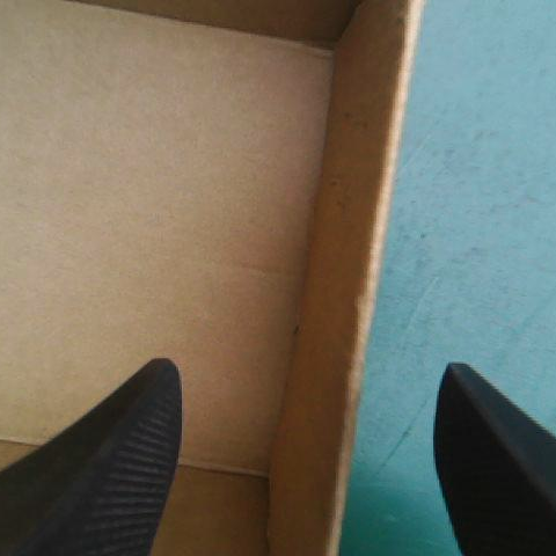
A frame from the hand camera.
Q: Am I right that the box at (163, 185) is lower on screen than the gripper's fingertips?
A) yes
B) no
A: B)
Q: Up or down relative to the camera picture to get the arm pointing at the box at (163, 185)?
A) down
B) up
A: B)
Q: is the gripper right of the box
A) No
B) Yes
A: B)
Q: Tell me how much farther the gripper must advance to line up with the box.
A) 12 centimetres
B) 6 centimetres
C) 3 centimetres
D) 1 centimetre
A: A)
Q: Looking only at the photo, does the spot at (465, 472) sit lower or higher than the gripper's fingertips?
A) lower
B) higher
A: A)
